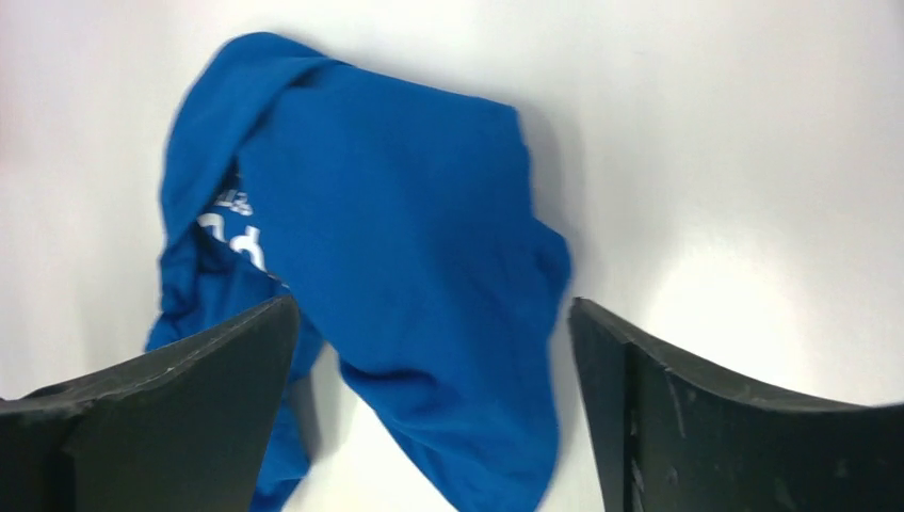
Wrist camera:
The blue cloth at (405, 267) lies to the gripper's left.
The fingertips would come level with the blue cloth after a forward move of 2 inches.
